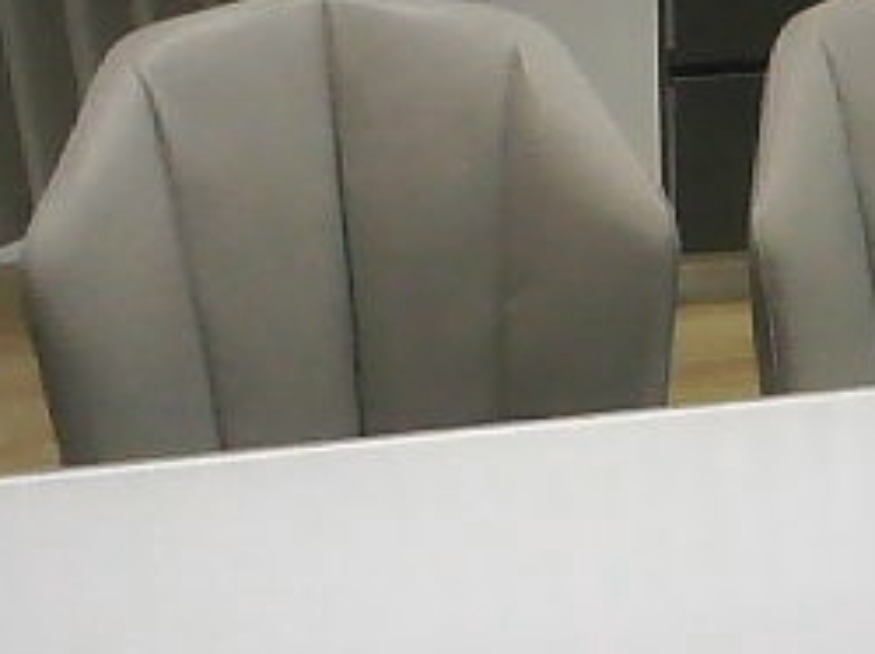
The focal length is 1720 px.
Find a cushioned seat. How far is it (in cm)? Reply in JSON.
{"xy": [341, 208], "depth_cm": 126.5}
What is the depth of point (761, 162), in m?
1.26
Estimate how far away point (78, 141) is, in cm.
116.6
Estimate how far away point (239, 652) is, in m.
0.71
